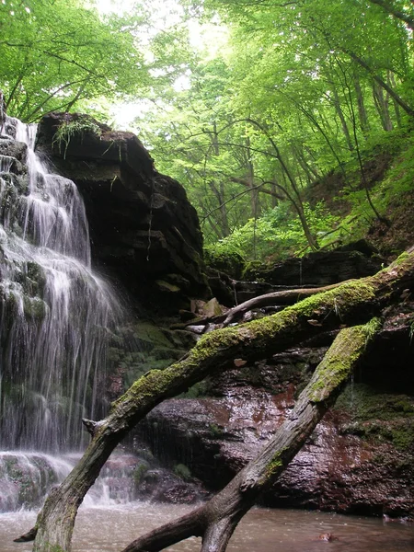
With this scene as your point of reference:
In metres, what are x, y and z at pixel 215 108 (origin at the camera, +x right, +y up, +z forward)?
(0.34, 6.58, 16.66)

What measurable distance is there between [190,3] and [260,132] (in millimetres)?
4061

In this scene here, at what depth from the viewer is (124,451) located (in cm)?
643

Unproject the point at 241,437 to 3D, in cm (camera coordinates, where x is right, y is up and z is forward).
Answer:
(49, -229, 602)

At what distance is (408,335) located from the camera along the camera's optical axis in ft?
20.0

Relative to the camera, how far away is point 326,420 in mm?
6102

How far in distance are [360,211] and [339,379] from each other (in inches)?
398

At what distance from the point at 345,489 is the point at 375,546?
5.03 feet

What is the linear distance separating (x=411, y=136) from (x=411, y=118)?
0.60 m

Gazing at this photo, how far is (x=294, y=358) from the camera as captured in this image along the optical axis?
7715 mm

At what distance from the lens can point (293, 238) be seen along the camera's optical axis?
50.9 ft

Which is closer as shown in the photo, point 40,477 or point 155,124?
point 40,477

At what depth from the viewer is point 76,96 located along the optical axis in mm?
13445

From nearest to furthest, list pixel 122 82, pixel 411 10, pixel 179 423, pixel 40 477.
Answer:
pixel 40 477 < pixel 179 423 < pixel 411 10 < pixel 122 82

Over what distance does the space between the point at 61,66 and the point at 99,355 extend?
836cm

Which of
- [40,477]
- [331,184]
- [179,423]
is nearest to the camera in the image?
[40,477]

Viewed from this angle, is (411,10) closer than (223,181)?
Yes

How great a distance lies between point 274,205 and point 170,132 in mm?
7751

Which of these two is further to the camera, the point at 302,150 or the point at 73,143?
the point at 302,150

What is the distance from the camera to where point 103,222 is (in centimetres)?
1014

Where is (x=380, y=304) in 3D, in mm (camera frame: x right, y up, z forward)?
(1219, -197, 2988)

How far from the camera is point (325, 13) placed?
9109 mm

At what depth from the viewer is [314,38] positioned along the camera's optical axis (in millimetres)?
9898
